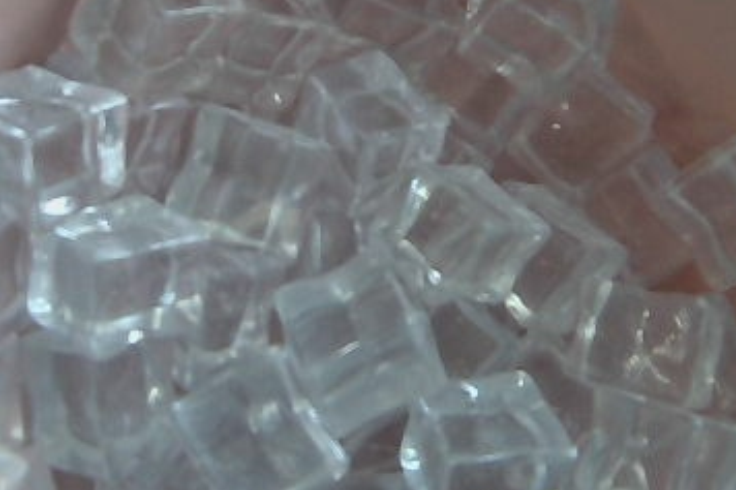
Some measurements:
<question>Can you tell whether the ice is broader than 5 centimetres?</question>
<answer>no</answer>
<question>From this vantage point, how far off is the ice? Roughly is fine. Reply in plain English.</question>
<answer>The ice sits 18 centimetres from the camera.</answer>
